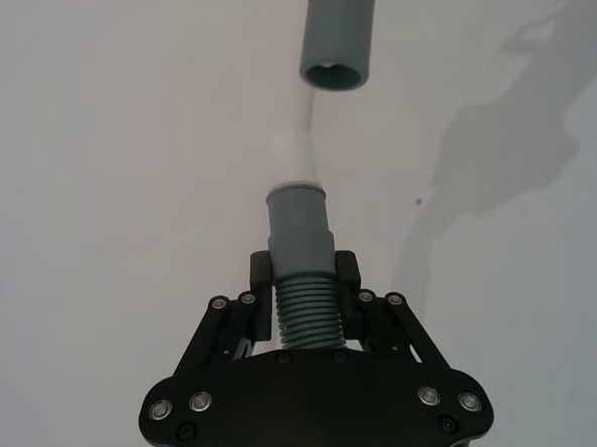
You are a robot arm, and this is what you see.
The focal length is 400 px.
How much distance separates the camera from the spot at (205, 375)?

approximately 0.105 m

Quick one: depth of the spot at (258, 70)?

approximately 0.439 m

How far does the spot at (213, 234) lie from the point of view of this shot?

approximately 0.398 m

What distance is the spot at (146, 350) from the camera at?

approximately 0.349 m

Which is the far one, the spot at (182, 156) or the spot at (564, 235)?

the spot at (182, 156)

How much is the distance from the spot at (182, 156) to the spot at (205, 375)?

approximately 0.343 m

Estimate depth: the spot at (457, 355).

approximately 0.245 m

